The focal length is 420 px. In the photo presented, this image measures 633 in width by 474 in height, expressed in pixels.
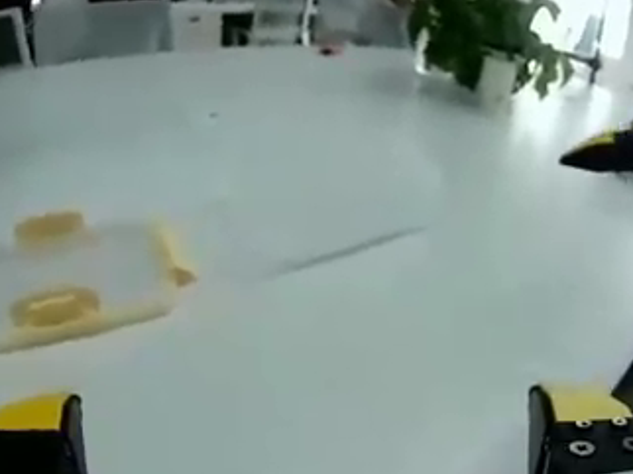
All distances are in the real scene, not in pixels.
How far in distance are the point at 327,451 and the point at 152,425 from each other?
94mm

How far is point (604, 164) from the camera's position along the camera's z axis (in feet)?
0.814

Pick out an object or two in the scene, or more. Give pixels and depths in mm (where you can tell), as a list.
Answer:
- clear plastic food container [61, 286]
- large white table [317, 321]: 277 mm
- potted plant [494, 32]: 692 mm

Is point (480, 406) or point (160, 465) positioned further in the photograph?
point (480, 406)

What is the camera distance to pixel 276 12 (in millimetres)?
2833

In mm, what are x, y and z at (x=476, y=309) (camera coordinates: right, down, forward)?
(121, 57, 298)

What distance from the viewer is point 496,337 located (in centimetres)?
27.6

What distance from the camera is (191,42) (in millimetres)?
2700

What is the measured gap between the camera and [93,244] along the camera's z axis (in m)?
0.309

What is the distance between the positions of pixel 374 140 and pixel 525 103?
0.606 m

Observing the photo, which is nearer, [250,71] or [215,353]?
[215,353]

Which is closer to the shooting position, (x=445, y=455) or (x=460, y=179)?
(x=445, y=455)

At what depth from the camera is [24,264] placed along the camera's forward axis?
277 millimetres

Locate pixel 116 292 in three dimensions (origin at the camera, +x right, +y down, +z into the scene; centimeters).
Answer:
(-14.0, 4.1, 27.0)

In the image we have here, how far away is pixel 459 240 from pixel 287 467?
26.1 cm

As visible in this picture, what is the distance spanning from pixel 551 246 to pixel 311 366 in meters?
0.285

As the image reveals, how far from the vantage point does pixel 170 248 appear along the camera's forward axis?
0.304 m

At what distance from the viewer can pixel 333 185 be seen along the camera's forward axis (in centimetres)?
43.8
